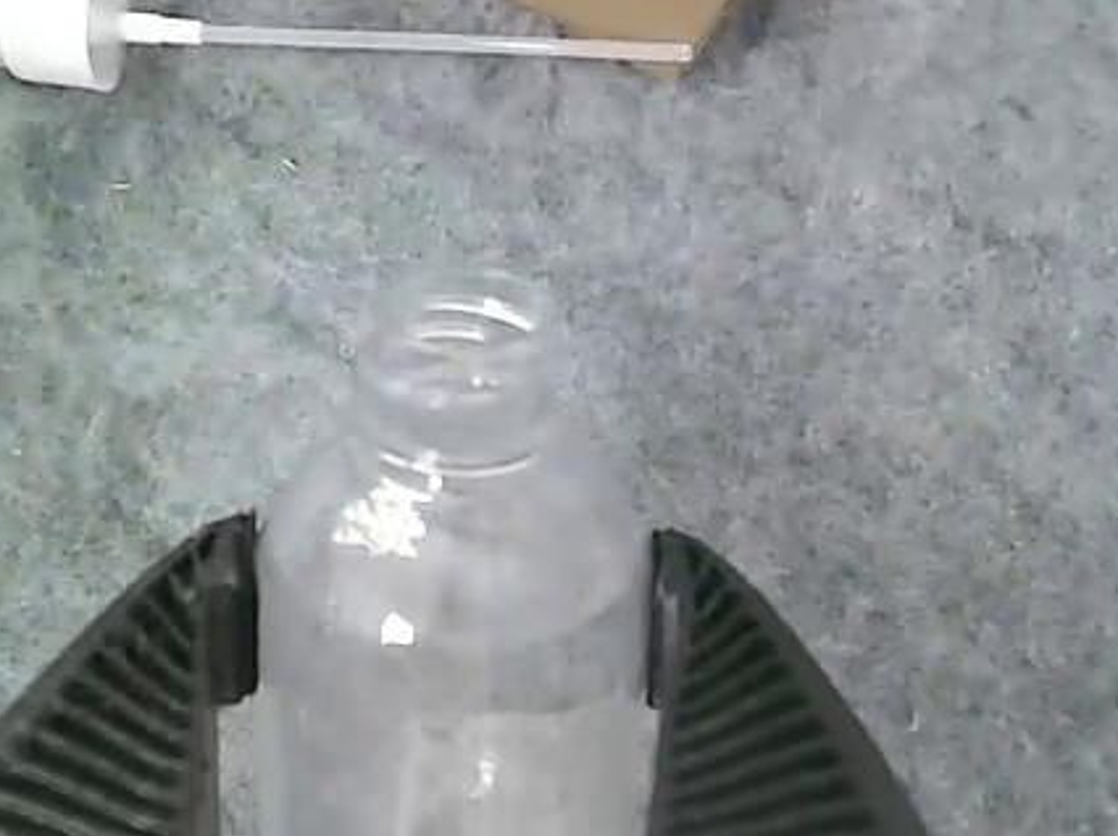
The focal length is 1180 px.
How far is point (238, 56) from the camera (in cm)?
23.7
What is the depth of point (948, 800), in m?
0.229
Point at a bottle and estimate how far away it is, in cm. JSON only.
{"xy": [453, 563], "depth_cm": 13.1}
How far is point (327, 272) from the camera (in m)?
0.233
